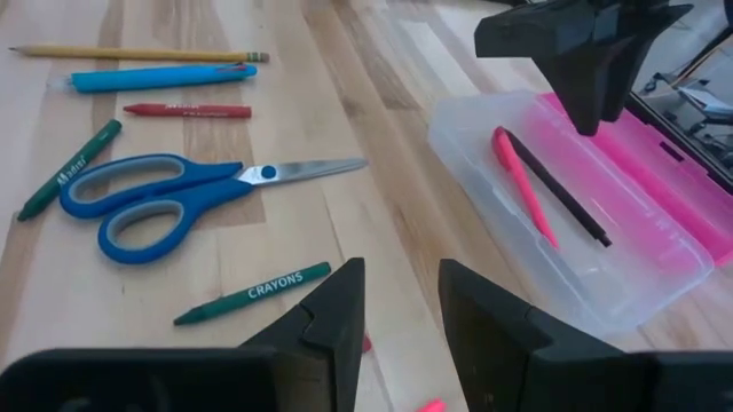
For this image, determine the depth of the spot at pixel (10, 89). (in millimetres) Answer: 254
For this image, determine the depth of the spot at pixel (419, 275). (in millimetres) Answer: 249
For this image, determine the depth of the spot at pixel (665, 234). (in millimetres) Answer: 291
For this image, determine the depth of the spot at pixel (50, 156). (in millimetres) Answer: 231
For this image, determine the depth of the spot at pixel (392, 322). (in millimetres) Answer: 222
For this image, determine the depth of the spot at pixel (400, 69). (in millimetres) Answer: 411
